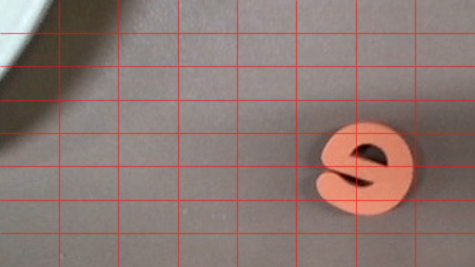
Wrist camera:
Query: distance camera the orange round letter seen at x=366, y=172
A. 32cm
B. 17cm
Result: B
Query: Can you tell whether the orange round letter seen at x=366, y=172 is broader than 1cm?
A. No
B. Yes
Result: B
